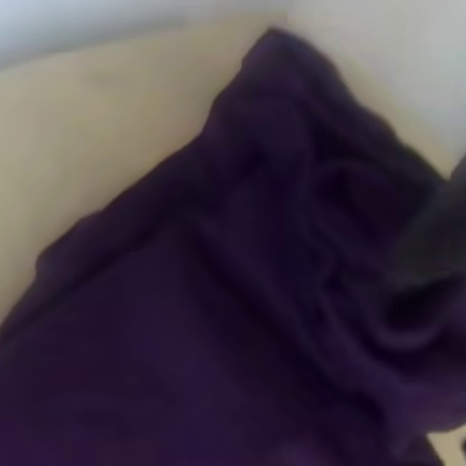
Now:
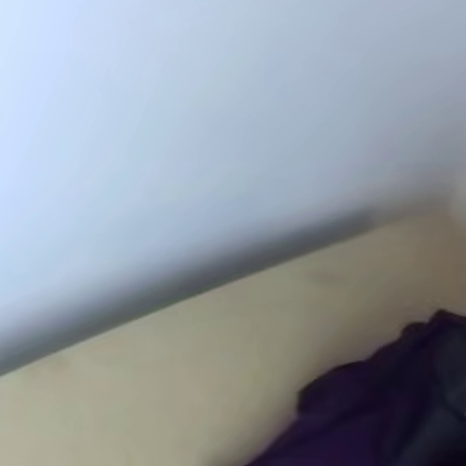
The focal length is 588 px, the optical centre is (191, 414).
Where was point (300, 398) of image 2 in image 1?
[44, 259]
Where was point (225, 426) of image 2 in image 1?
out of view
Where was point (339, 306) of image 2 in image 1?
[127, 118]
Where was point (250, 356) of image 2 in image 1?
out of view
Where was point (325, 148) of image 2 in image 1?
out of view
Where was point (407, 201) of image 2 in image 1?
[236, 8]
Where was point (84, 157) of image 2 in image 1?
out of view
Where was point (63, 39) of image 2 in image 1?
out of view
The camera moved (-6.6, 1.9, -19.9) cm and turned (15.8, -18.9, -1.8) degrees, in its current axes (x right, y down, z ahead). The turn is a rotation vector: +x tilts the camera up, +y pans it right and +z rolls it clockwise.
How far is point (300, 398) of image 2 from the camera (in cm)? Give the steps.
In image 1: (44, 259)
Lens distortion: too large to triangulate
Estimated depth ~ 48.3 cm
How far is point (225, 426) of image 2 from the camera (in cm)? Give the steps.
In image 1: out of view, so can't triangulate
Estimated depth ~ 47.2 cm
